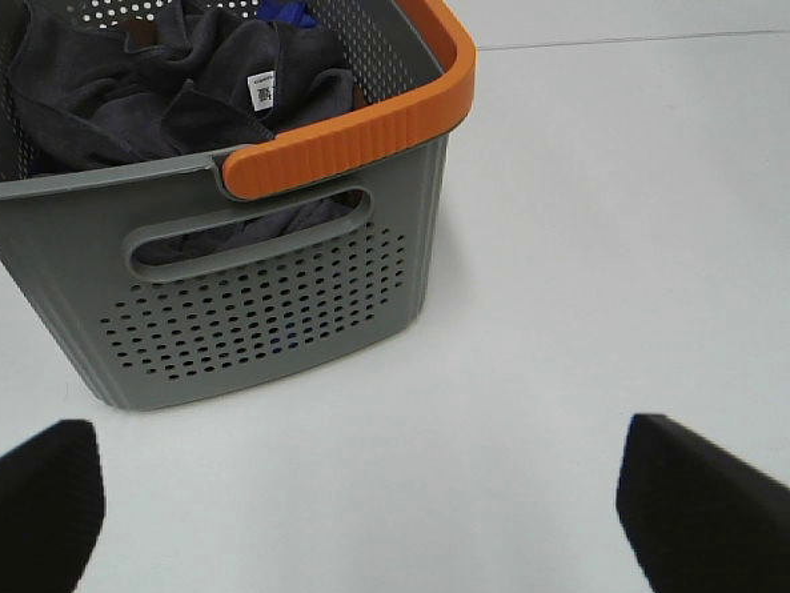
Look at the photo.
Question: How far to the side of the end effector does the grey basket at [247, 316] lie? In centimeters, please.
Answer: Estimate: 5.9 cm left.

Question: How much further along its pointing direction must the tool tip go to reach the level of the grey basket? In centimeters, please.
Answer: About 23.0 cm along the axis.

